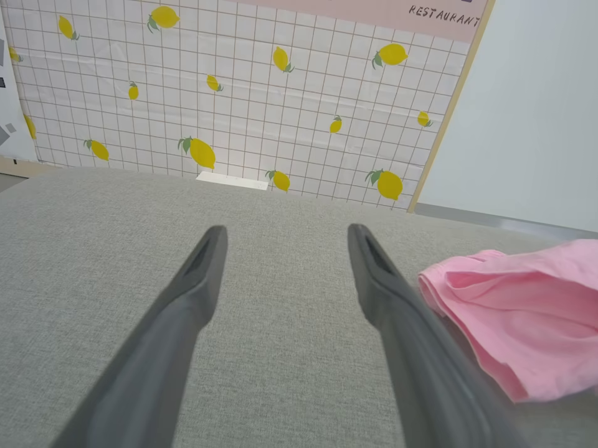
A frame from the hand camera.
Operator: Please tell me whether the point at x=246, y=84 or the garment at x=549, y=317 is farther from the camera.
Robot: the point at x=246, y=84
Operator: is the camera less than 0.51 m away from the point at x=50, y=157
Answer yes or no.
Robot: no
Operator: Say which is nearer to the lens: the point at x=94, y=284 or the point at x=28, y=221.
Robot: the point at x=94, y=284
Operator: Tell me if the point at x=256, y=55 is nearer to the camera than 1.4 m. Answer yes or no.
Robot: yes
Operator: Which would the camera see as farther away: the point at x=527, y=78 or the point at x=554, y=184?
Robot: the point at x=554, y=184
Operator: Using depth, how far is the garment at x=549, y=317 from the point at x=94, y=284 (m)? Roughly is fine.
Robot: 0.35 m
